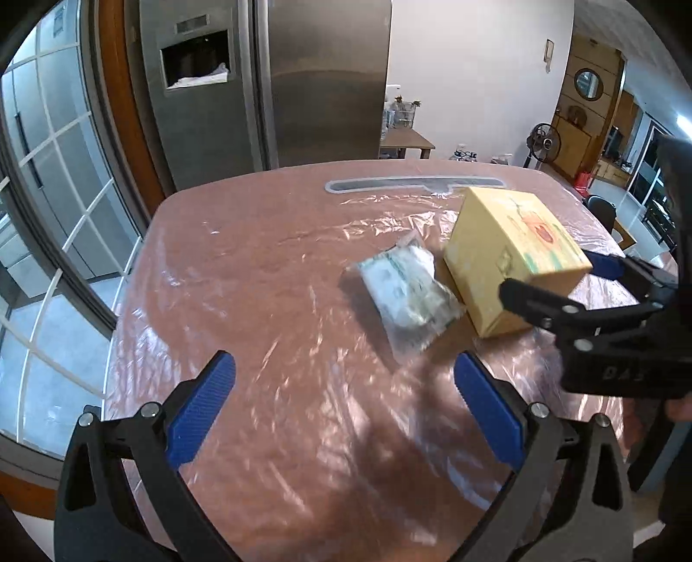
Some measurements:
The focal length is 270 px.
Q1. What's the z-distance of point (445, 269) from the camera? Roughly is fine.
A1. 0.21 m

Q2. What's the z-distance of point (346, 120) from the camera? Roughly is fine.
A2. 0.87 m

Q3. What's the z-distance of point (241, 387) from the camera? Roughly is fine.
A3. 0.14 m

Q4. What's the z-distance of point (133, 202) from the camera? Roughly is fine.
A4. 0.81 m

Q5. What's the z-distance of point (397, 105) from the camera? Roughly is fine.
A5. 1.40 m

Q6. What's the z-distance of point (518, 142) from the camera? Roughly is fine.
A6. 1.78 m

